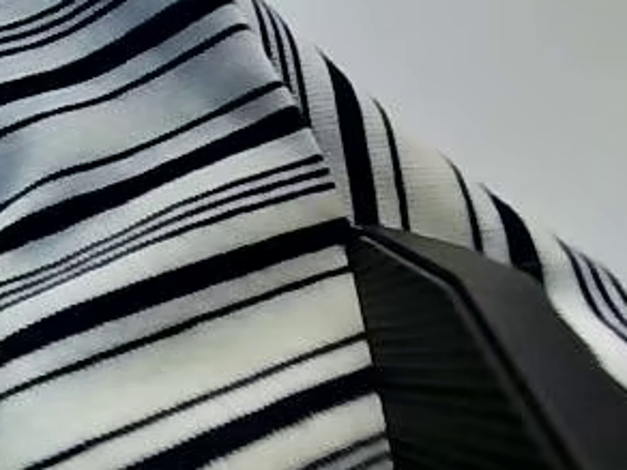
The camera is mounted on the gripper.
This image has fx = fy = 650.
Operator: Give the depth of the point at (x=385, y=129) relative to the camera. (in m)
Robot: 0.121
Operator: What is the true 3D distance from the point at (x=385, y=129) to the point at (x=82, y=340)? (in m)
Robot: 0.067
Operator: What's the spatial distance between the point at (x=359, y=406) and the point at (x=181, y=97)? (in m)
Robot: 0.055
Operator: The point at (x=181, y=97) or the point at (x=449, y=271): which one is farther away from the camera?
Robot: point at (x=181, y=97)
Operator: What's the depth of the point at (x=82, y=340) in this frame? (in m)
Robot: 0.081
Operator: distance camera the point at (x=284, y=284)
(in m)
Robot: 0.098
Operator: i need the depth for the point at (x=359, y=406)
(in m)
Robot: 0.090
